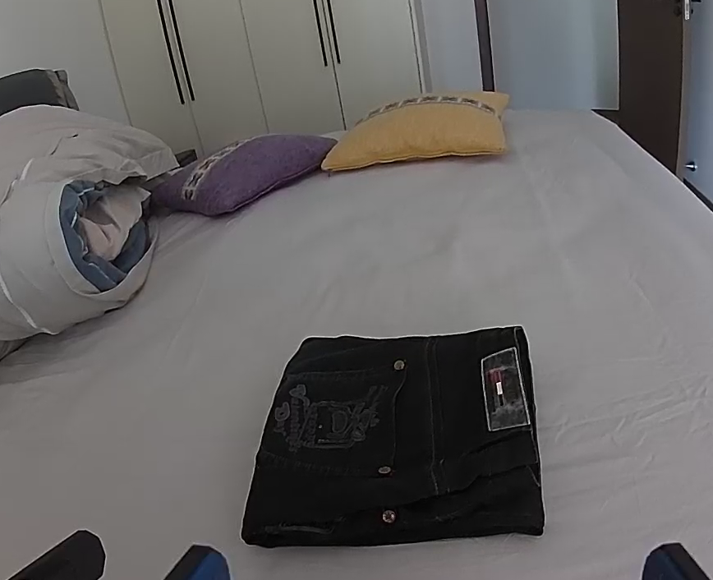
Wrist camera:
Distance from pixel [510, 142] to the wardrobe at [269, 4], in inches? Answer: 69.3in
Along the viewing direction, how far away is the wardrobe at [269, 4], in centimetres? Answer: 225.1cm
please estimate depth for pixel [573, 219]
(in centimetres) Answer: 72.6cm
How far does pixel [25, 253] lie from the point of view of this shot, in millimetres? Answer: 663mm
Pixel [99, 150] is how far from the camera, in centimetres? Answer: 99.4cm
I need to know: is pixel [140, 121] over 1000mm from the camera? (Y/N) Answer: Y
